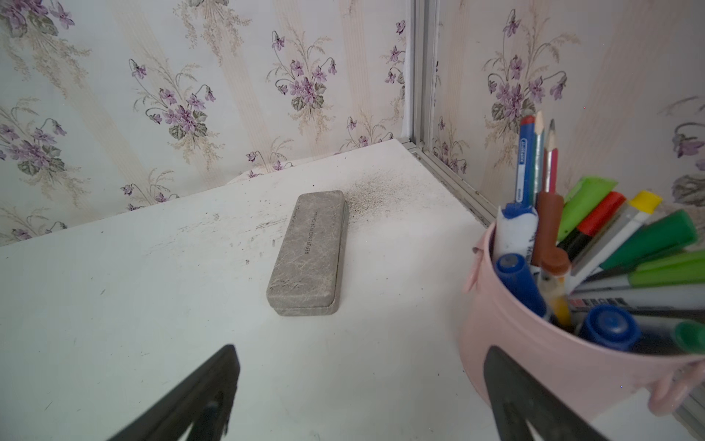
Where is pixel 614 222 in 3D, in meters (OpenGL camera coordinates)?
(0.140, -0.002, -0.134)

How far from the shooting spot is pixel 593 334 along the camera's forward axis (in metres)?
0.108

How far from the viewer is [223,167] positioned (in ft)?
1.630

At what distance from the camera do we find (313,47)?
433mm

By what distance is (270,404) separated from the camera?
0.662ft

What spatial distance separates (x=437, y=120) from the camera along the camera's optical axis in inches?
20.21

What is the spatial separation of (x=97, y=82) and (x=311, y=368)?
19.91 inches

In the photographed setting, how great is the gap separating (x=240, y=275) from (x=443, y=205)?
0.284 m

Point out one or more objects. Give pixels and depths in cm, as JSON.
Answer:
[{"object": "cup wall", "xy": [514, 343], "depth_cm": 13.3}]

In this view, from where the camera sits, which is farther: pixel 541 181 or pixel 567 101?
pixel 567 101

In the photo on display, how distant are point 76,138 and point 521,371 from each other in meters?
0.634

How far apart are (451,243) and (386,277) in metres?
0.090

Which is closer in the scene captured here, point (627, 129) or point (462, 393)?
point (462, 393)

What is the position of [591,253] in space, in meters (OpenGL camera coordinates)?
(0.133, -0.018, -0.139)

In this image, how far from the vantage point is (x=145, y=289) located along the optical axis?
0.311 metres

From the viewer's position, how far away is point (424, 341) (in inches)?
8.75

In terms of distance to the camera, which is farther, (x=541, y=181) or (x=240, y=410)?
(x=240, y=410)

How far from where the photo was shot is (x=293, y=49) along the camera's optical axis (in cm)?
42.6
